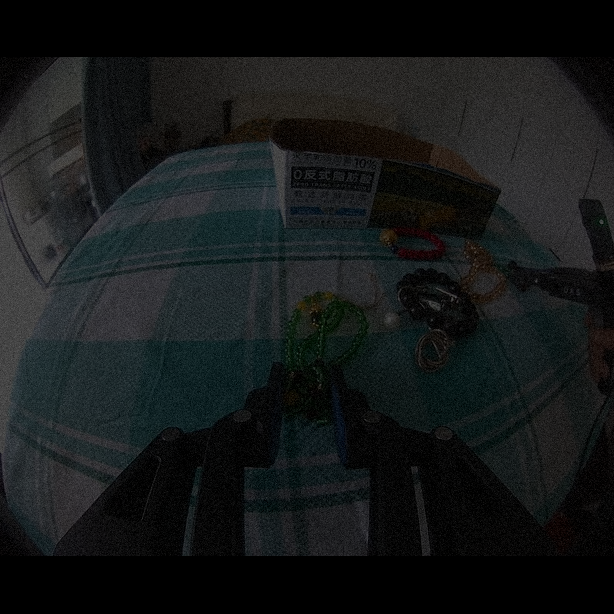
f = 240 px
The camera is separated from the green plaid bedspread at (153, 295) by 16.1 centimetres.
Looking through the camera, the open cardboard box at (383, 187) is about 19.9 centimetres away.
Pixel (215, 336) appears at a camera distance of 14.3 centimetres.
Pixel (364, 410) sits 8.3 centimetres from the camera.
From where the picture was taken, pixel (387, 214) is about 22.6 centimetres away.
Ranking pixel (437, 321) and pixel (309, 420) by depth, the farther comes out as pixel (437, 321).
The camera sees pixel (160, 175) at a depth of 37.8 centimetres.
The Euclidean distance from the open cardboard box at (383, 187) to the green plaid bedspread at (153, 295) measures 22.8 centimetres.
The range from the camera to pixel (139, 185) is 33.9 centimetres.
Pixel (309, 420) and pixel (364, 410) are 3.9 centimetres apart.
